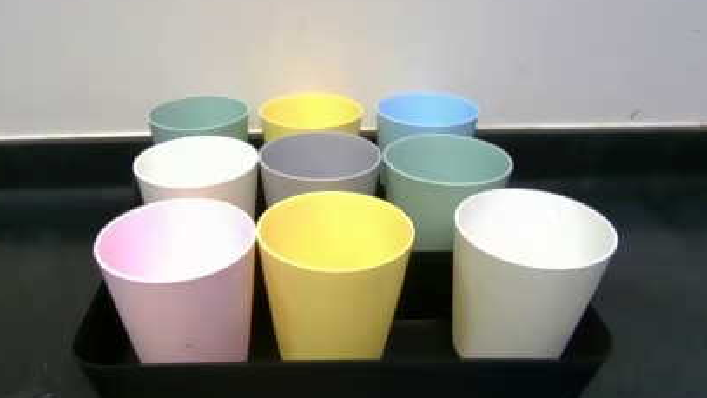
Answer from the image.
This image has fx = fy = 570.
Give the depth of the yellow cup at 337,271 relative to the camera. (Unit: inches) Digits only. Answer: 9.6
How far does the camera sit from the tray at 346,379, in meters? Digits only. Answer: 0.275
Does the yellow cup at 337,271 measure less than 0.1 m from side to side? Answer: Yep
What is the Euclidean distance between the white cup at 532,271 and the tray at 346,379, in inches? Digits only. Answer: 3.9
